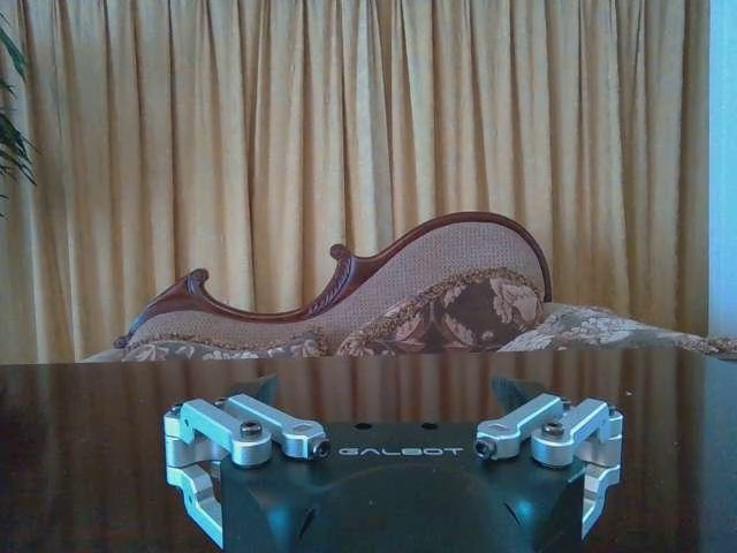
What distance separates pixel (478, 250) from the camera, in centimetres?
Estimated at 167.6 cm.
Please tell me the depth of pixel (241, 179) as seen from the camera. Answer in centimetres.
Approximately 222.9 cm.
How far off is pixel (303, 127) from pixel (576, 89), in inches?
Around 54.0 in.
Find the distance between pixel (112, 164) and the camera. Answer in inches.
It's roughly 89.0 in from the lens.
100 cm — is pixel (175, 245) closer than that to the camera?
No.
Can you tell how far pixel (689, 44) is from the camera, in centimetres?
Somewhere near 218.9 cm.
